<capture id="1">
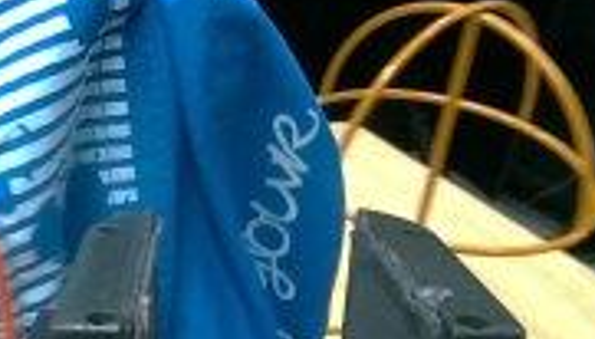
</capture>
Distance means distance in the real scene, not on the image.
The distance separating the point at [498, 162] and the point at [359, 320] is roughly 1702 millimetres.
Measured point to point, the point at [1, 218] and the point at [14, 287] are 13 millimetres apart.
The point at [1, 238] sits 121 millimetres from the camera.
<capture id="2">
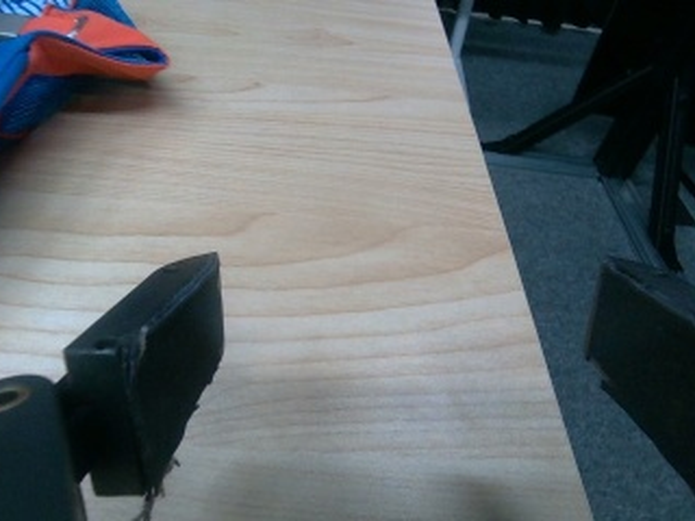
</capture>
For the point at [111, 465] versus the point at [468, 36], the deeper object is the point at [468, 36].
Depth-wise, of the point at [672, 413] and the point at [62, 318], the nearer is the point at [672, 413].
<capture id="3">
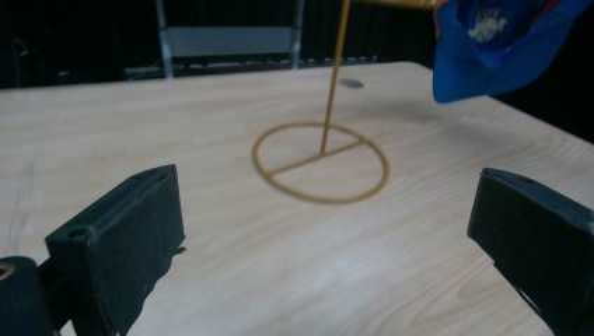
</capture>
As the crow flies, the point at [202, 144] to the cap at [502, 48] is 381 millimetres.
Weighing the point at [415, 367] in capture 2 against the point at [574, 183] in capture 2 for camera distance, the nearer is the point at [415, 367] in capture 2.
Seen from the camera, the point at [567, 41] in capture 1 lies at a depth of 1579 millimetres.
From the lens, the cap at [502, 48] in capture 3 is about 368 millimetres away.
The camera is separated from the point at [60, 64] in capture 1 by 123 millimetres.
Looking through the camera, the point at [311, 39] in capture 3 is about 2402 millimetres away.
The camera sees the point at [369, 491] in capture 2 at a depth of 112 millimetres.
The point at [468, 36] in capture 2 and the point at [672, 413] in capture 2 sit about 2104 millimetres from each other.
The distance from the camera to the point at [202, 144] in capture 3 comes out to 361 millimetres.
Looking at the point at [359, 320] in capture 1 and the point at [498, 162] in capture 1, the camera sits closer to the point at [359, 320] in capture 1.
